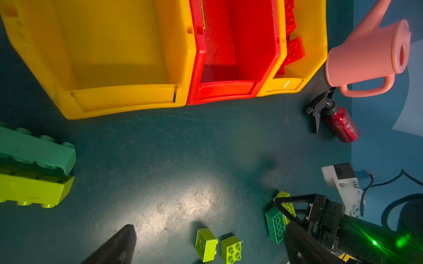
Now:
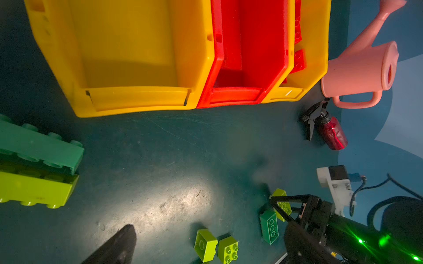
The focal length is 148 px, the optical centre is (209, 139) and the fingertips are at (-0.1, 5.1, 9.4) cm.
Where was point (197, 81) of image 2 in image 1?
[182, 76]
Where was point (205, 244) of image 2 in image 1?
[204, 243]
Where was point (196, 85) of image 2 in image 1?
[182, 80]
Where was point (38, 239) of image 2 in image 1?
[37, 239]
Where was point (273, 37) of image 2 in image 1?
[263, 26]
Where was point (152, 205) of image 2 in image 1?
[149, 204]
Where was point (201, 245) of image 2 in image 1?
[201, 245]
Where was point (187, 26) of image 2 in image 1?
[170, 23]
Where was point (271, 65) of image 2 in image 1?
[263, 55]
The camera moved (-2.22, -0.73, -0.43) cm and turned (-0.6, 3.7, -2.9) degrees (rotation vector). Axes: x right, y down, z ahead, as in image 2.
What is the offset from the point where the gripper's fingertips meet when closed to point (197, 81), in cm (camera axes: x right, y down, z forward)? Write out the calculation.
Match in image 1: (182, 76)
Lens distortion: small
Corrected for the turn = (182, 76) rotated by (0.6, -3.7, 2.9) degrees = (175, 72)
Disparity in x = 175 - 197 = -22 px
Pixels from centre = 175 - 209 = -34 px
Depth = (focal length × move right - pixels from centre × move ahead) / disparity = (148 × (-2.22) - (-34) × (-0.43)) / (-22) = (-328.56 - 14.62) / (-22) = -343.18 / (-22) = 15.6 cm
Right of the camera ≈ -1.3 cm
Down from the camera ≈ -5.8 cm
From the fingertips = (right, down, depth) - fingertips = (-1.3, -5.8, 15.6) - (-0.1, 5.1, 9.4) = (-1.2, -10.9, 6.2) cm
Would closing now pinch that exact spot? no
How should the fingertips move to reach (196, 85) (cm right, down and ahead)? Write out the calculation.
Match in image 1: (182, 80)
Lens distortion: small
Corrected for the turn = (182, 80) rotated by (0.6, -3.7, 2.9) degrees = (175, 76)
Disparity in x = 175 - 196 = -21 px
Pixels from centre = 175 - 209 = -34 px
Depth = (focal length × move right - pixels from centre × move ahead) / disparity = (148 × (-2.22) - (-34) × (-0.43)) / (-21) = (-328.56 - 14.62) / (-21) = -343.18 / (-21) = 16.3 cm
Right of the camera ≈ -1.4 cm
Down from the camera ≈ -5.6 cm
From the fingertips = (right, down, depth) - fingertips = (-1.4, -5.6, 16.3) - (-0.1, 5.1, 9.4) = (-1.3, -10.7, 6.9) cm
Would closing now pinch that exact spot? no
